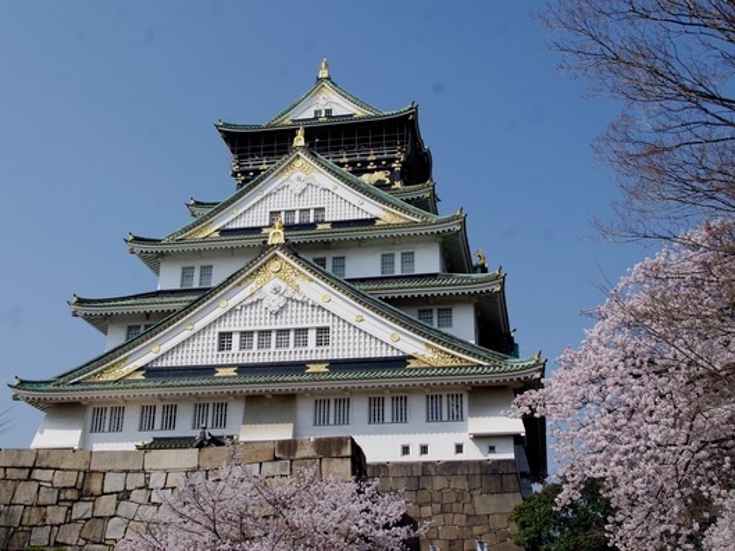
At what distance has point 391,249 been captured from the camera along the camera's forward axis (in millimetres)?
32163

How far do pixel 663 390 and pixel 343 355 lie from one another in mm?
13785

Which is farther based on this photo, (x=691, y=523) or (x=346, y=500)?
(x=691, y=523)

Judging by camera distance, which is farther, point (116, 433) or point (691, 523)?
point (116, 433)

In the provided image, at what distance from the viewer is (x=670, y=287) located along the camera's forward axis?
14.7 metres

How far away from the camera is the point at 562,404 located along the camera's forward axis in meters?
16.4

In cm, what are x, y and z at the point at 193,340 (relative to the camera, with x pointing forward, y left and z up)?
(2801, 540, -203)

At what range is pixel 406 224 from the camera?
31.4 m

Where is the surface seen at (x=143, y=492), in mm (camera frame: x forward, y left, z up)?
(13945, 3464, -3356)

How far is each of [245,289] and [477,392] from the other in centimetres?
800

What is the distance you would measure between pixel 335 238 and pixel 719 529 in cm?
1917

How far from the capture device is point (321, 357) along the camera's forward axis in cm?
2718

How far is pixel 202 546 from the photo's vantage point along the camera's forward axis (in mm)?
12024

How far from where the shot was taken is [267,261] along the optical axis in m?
28.4

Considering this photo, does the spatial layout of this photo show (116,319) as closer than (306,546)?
No

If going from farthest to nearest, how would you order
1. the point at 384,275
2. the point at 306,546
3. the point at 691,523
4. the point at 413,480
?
the point at 384,275 → the point at 413,480 → the point at 691,523 → the point at 306,546

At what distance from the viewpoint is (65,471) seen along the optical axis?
14233 mm

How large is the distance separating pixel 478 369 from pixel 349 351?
4.14m

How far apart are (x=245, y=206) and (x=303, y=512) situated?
22.8 meters

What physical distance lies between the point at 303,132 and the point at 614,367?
76.1 feet

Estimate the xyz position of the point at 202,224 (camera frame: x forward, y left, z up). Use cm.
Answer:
(3393, 623, 194)

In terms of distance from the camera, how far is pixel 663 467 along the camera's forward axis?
14.3 meters

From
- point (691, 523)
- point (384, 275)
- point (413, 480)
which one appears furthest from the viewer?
point (384, 275)
